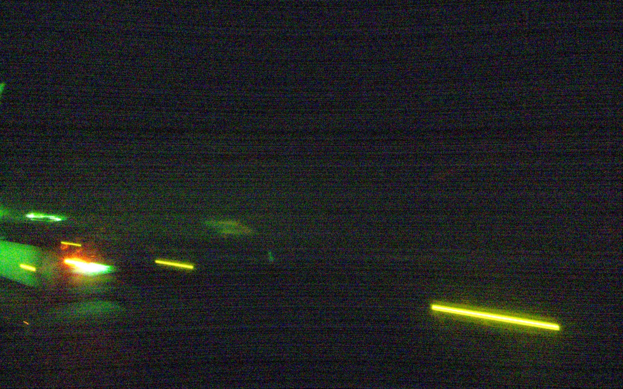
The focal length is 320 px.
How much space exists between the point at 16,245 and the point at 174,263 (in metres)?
4.55

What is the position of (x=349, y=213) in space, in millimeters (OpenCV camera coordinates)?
(266, 90, 2243)

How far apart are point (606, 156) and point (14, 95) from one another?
327 inches

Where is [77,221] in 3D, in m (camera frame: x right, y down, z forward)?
(-3.23, 0.28, 4.39)

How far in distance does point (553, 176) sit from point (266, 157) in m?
1.94

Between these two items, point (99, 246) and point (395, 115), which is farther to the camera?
point (99, 246)

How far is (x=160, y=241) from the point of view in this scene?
11.1 ft

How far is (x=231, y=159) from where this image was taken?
288 centimetres

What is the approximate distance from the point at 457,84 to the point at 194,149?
2.40m

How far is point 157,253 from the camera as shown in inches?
132

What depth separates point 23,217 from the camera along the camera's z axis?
5.44m

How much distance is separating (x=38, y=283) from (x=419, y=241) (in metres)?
6.07

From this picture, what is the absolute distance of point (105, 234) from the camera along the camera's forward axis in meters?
4.01

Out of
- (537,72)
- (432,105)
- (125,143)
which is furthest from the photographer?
(125,143)

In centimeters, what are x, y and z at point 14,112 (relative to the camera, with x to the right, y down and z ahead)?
(-543, -153, 581)

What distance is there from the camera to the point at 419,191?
201 centimetres

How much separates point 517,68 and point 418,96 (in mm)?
527

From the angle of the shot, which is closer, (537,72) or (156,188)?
(537,72)

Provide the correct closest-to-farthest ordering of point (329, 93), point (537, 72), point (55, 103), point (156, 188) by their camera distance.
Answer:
point (537, 72) → point (329, 93) → point (156, 188) → point (55, 103)

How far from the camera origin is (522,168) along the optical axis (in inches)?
68.2

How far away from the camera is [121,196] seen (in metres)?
3.84

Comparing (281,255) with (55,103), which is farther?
(55,103)

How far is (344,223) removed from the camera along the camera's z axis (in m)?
2.26
